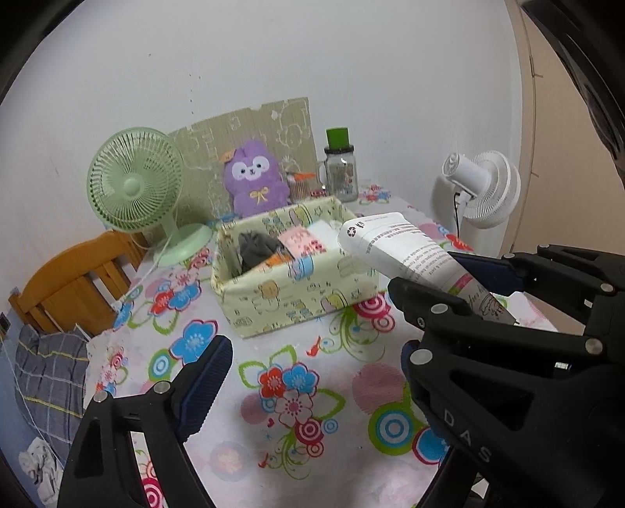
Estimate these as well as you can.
Depth of the box at column 296, row 301 from the viewer? Give it in mm. Leave out the unit.

279

Which is further off, the white fan at column 484, row 186 or the green lid at column 338, row 137?

white fan

how far away is the green desk fan at column 134, row 186 from the camera in this shot
Give it in mm. Leave out the unit.

327

Depth check: is the pink packet at column 304, row 242 in front of the purple plush at column 253, row 180 from the camera's point of view? Write 1 for yes and 0 for no.

1

Identify the one closer to the camera: the surface at column 176, row 361 or the surface at column 380, row 224.

surface at column 380, row 224

In this image, which is closer: the surface at column 419, row 461 or the surface at column 184, row 408?

surface at column 184, row 408

Give me the depth of the surface at column 313, row 234. Give it in mm. Leave out the unit.

324

The green desk fan at column 134, row 186 and the pink packet at column 304, row 242: distance? Give it in mm. Leave out the unit.

337

